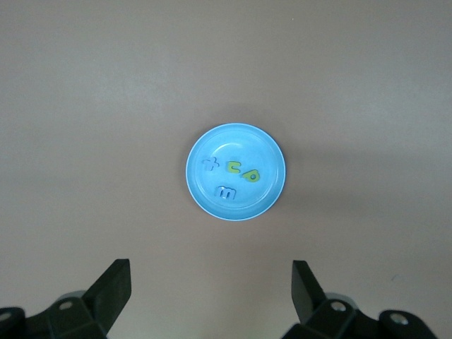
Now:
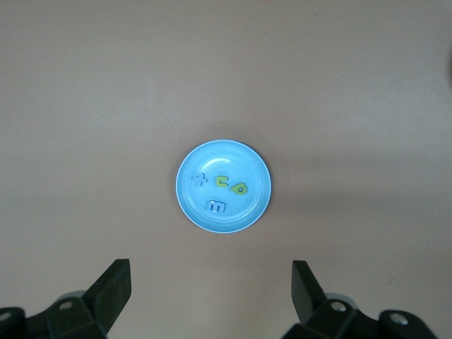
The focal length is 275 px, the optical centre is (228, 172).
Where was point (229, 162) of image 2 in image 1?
[243, 147]
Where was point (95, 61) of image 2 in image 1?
[105, 27]
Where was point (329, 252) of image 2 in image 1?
[337, 246]
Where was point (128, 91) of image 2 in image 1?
[140, 63]
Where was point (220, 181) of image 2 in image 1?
[232, 167]
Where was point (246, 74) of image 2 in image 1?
[268, 55]
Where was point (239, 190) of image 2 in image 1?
[251, 177]
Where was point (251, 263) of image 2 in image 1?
[257, 252]
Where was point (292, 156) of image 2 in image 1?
[309, 145]
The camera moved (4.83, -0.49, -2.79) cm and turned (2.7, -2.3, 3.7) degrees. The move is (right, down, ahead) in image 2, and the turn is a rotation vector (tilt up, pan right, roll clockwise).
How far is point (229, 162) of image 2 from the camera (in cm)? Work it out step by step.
Same point in image 1: (243, 147)
Lens distortion: small
Corrected for the turn = (243, 147) rotated by (-2.7, 2.3, -3.7) degrees = (253, 159)
Parallax in x = 253 - 229 = 24 px
Pixels from centre = 253 - 228 = 25 px
Depth = (focal length * move right - pixels from centre * move ahead) / parallax = (275 * 4.83 - 25 * (-2.79)) / 24 = (1328.25 - (-69.75)) / 24 = 1398 / 24 = 58.2 cm
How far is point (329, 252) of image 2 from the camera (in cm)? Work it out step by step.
Same point in image 1: (337, 246)
Lens distortion: small
Corrected for the turn = (337, 246) rotated by (-2.7, 2.3, -3.7) degrees = (357, 254)
Parallax in x = 357 - 329 = 28 px
Pixels from centre = 357 - 228 = 129 px
Depth = (focal length * move right - pixels from centre * move ahead) / parallax = (275 * 4.83 - 129 * (-2.79)) / 28 = (1328.25 - (-359.91)) / 28 = 1688.16 / 28 = 60.3 cm
